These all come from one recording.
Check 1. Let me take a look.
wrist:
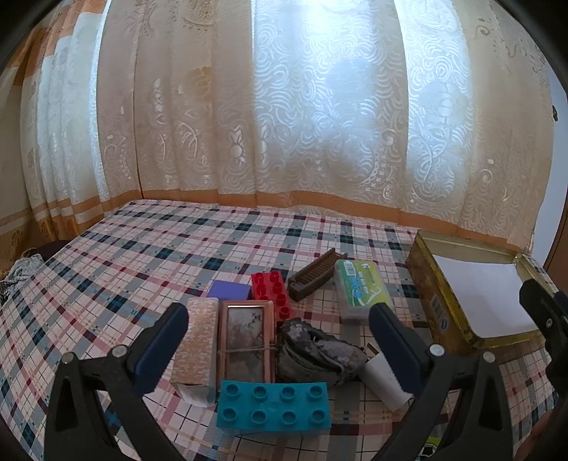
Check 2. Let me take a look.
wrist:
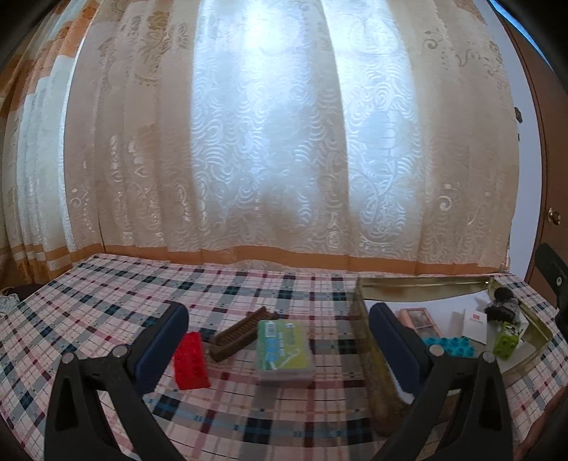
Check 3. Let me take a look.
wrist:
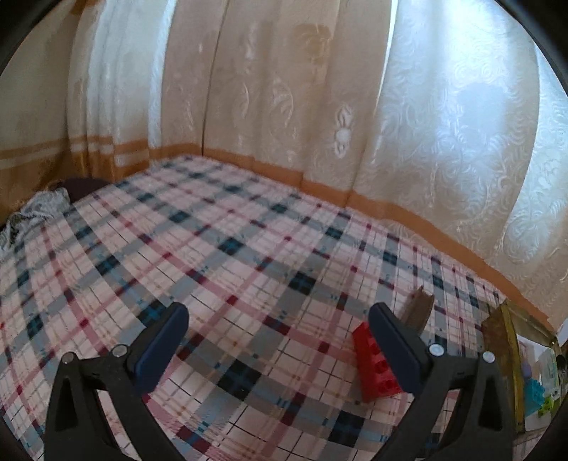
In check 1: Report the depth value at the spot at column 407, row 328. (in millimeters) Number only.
76
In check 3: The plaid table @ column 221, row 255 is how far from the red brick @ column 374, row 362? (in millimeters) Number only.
167
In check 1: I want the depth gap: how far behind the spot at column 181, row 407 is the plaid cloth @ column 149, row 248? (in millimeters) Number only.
178
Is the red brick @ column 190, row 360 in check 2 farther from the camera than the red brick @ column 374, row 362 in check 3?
Yes
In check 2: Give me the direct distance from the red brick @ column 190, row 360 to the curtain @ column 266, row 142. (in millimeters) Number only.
351
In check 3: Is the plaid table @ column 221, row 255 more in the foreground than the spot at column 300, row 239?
Yes
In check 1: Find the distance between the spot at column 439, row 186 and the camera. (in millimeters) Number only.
314
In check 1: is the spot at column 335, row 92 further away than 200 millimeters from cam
Yes
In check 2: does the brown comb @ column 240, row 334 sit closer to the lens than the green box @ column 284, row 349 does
No
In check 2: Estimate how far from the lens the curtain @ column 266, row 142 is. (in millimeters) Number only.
358
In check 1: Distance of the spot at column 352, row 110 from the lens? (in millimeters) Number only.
302
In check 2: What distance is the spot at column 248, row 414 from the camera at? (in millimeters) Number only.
140
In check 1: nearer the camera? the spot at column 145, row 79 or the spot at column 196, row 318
spot at column 196, row 318
